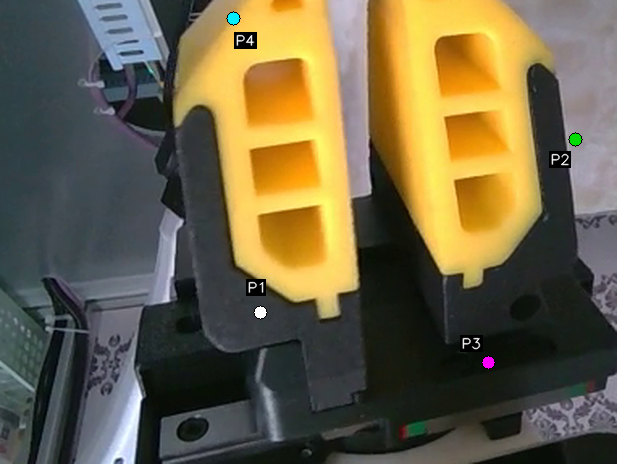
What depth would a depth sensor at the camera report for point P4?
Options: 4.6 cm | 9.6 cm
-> 9.6 cm
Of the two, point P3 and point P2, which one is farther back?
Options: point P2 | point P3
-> point P2
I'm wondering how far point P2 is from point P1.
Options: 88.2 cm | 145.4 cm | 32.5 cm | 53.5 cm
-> 53.5 cm
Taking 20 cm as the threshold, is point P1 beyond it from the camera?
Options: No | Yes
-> No
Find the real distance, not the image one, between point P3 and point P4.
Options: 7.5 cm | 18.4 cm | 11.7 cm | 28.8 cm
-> 7.5 cm
